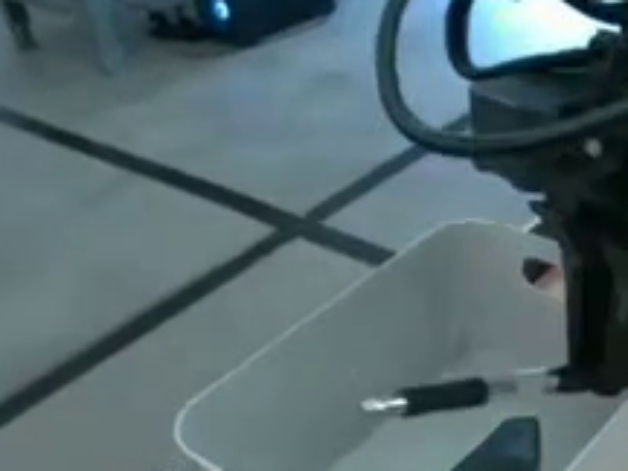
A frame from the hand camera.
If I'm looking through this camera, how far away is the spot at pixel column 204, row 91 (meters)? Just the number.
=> 3.313
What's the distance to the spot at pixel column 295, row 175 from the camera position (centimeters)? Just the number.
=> 267.2
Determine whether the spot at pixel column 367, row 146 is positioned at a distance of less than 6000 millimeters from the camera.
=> yes
